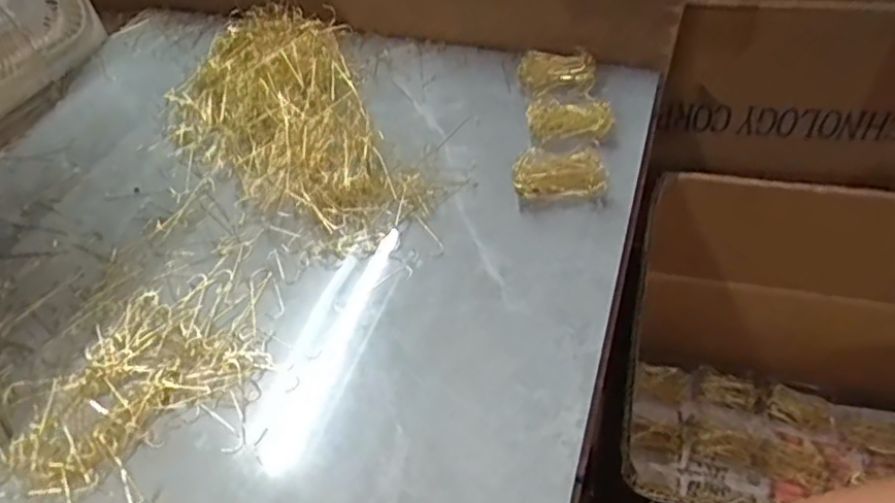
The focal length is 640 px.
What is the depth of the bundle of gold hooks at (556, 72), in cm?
61.2
